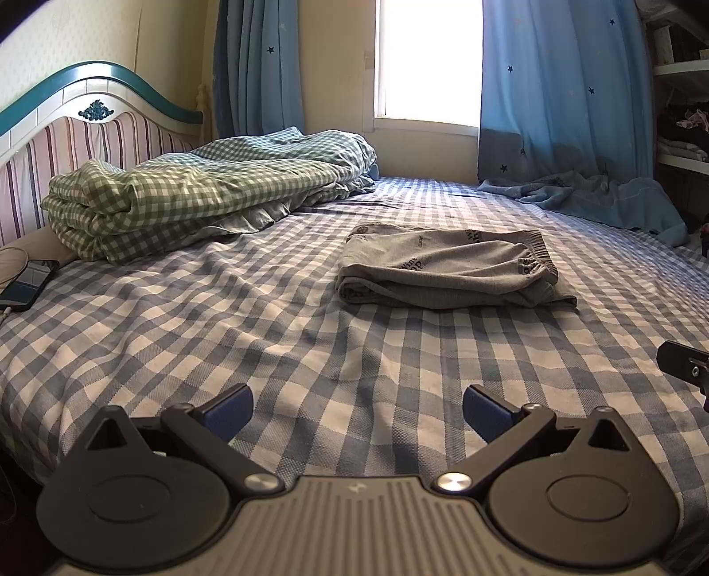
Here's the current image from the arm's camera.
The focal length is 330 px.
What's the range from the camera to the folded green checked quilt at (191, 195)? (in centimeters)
Seen from the camera, the folded green checked quilt at (191, 195) lies at a depth of 45.4 cm.
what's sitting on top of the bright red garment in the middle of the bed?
the garment is grey, not red, and nothing's on top of it
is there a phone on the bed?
yes, over on the left edge
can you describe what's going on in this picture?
it's a bedroom seen from behind a dark gripper, with a bed covered in a blue and white checked sheet. a green checked quilt is bundled near the striped headboard, and a folded grey garment lies in the middle of the bed. there's a bright window with blue curtains at the back and some shelves on the right.
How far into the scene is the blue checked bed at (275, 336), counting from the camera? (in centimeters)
From the look of it, the blue checked bed at (275, 336) is 26.7 cm from the camera.
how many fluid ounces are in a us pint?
there are 16 us fluid ounces in a us pint.
